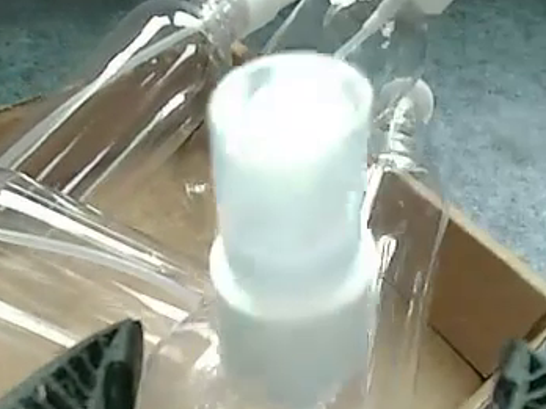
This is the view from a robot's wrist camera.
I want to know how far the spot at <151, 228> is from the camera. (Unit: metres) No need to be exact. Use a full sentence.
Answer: Relative to the camera, the spot at <151, 228> sits at a depth of 0.25 metres.
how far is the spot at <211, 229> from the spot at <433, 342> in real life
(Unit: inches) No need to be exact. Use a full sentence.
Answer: The Euclidean distance from the spot at <433, 342> to the spot at <211, 229> measures 3 inches.
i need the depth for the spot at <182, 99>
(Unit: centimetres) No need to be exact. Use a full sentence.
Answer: The spot at <182, 99> is at a depth of 24 centimetres.
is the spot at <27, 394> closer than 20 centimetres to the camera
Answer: Yes
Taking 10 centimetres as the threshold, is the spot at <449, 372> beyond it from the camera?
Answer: Yes
